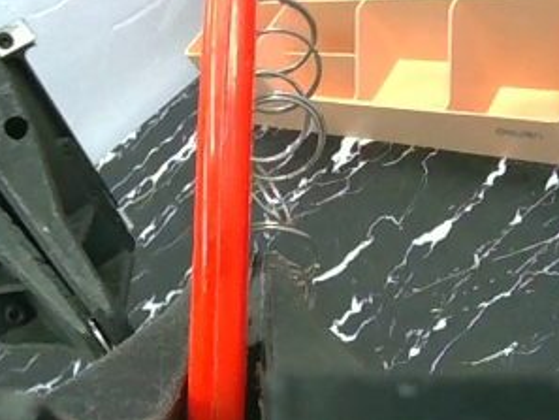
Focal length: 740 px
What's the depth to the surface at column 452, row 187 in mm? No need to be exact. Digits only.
504

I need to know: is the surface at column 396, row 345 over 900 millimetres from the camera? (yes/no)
no

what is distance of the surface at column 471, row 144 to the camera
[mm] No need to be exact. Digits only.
505

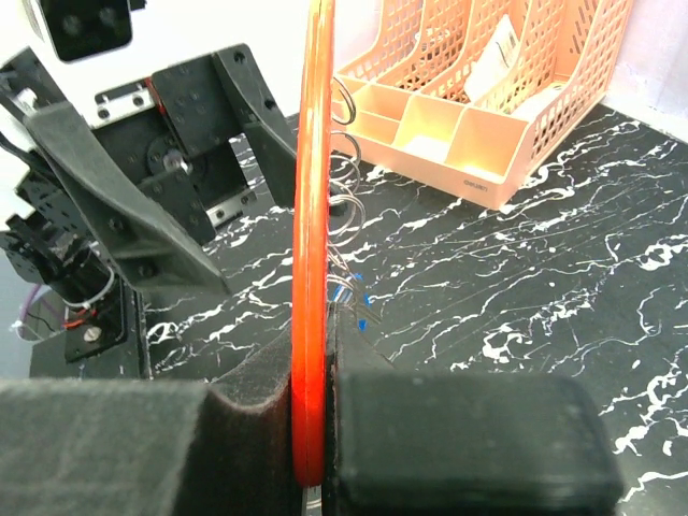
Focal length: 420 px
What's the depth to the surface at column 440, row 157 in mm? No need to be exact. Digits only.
577

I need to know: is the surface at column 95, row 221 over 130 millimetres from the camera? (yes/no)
yes

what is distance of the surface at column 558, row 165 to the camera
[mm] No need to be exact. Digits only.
551

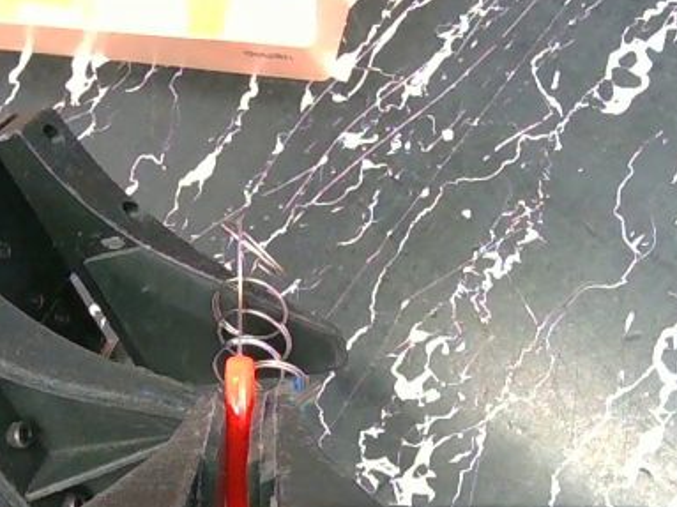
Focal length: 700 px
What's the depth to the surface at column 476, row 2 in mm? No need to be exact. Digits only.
434

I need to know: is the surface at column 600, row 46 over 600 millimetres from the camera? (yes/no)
no

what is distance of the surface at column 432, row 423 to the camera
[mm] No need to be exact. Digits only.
377

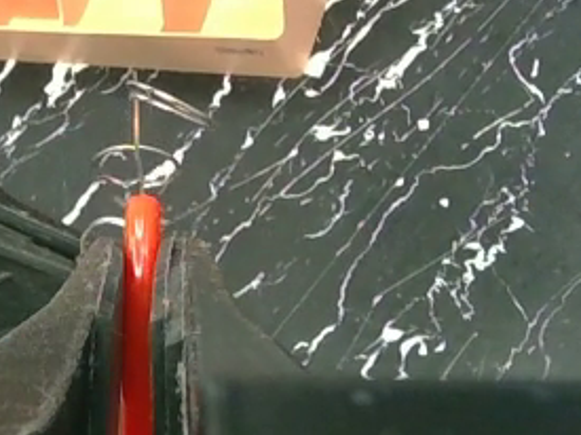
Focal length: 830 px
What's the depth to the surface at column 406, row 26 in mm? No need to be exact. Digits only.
494

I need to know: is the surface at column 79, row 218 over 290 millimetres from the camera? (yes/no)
yes

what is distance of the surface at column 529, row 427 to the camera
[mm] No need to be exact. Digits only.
41

